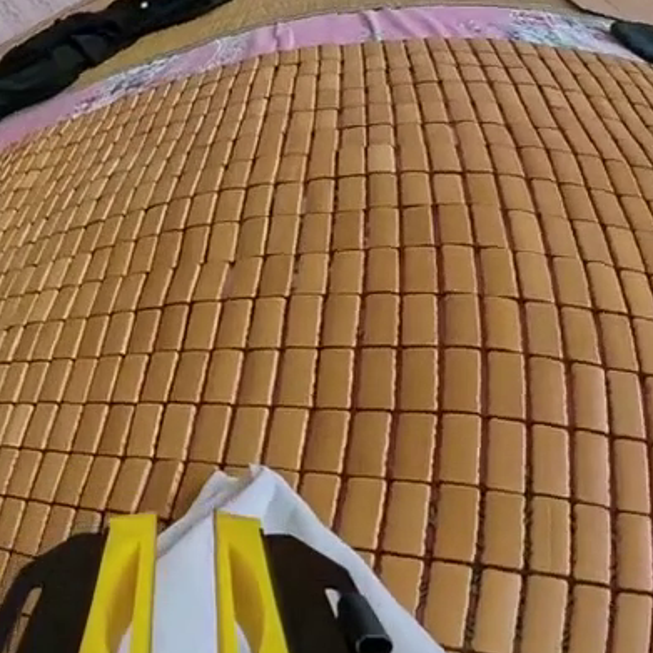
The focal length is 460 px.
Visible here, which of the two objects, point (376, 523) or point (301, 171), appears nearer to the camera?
point (376, 523)

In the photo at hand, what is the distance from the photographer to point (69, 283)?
0.35 m

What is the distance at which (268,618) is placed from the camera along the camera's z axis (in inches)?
2.82

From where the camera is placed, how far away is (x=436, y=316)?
269 mm

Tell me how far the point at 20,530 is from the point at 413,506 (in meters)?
0.24

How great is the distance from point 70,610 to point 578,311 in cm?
28.0

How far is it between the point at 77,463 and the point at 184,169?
0.900ft

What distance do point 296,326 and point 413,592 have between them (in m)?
0.16

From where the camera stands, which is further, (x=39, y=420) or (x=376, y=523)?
(x=39, y=420)

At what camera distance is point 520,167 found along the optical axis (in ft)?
1.10

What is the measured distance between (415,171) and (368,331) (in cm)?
14.3

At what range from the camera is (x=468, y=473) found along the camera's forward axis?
0.21 meters

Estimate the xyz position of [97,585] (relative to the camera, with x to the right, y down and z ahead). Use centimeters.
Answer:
(-4.2, 4.7, 7.1)

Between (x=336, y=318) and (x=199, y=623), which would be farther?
(x=336, y=318)

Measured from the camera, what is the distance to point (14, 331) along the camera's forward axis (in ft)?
1.11

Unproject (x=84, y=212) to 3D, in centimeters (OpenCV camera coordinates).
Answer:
(-21.3, -12.1, 41.1)

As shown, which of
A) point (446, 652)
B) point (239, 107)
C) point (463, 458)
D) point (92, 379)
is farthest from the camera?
point (239, 107)

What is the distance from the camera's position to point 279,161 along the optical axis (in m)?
0.38

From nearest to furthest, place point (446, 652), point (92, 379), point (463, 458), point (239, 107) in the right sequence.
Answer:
point (446, 652) < point (463, 458) < point (92, 379) < point (239, 107)

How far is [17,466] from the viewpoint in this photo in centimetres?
25.6

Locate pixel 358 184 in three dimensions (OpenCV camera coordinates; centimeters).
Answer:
(2.5, -10.1, 34.5)

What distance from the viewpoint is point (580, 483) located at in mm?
204

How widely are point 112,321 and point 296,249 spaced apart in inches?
5.38
